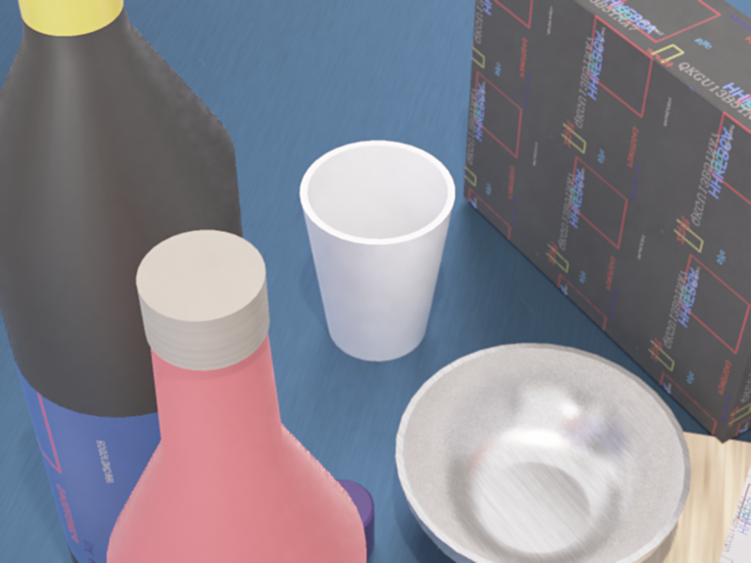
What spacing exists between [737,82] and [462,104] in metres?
0.29

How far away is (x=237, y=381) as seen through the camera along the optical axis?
326 millimetres

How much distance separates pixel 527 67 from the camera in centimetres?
67.1

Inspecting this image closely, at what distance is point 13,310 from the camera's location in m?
0.45

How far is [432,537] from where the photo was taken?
0.58 meters

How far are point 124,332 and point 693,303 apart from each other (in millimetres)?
296

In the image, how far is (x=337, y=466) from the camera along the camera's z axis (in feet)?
2.13

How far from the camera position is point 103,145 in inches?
16.10

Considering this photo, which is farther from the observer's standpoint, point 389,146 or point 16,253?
point 389,146

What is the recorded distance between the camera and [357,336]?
2.242 feet

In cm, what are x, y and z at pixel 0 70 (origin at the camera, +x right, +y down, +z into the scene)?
(-24.0, -13.5, 86.9)

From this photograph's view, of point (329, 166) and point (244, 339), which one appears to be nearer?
point (244, 339)

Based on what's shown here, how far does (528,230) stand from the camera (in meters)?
0.73

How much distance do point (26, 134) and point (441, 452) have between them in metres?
0.29

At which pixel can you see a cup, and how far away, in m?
[377, 272], 0.639 m

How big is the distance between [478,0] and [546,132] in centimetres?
7.5

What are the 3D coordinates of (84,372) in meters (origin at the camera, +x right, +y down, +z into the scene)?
(-0.098, 0.031, 0.458)

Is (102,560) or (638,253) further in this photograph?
(638,253)
